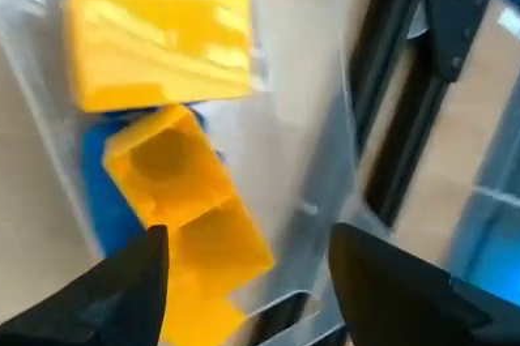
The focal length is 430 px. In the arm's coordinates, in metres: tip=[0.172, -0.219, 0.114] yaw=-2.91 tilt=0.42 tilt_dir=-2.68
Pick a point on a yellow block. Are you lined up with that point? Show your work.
Yellow block: pixel (162, 165)
Going straight down, the gripper lands at: (200, 212)
Gap right in the picture ~ -0.010 m
Gap up in the picture ~ 0.015 m
Picture right, in the arm's axes = (cos(yaw), sin(yaw)) = (cos(-2.91), sin(-2.91)) = (-0.973, -0.230)
Picture up, in the arm's axes = (-sin(yaw), cos(yaw)) = (0.230, -0.973)
Move = gap right * picture right + gap up * picture up = -0.010 * (-0.973, -0.230) + 0.015 * (0.230, -0.973) = (0.013, -0.012) m
Goal = tip + move = (0.172, -0.219) + (0.013, -0.012) = (0.185, -0.231) m
Length of the move = sqrt(0.013**2 + (-0.012)**2) = 0.018 m
Lined up (within 0.02 m)? 0.018 < 0.02, so yes
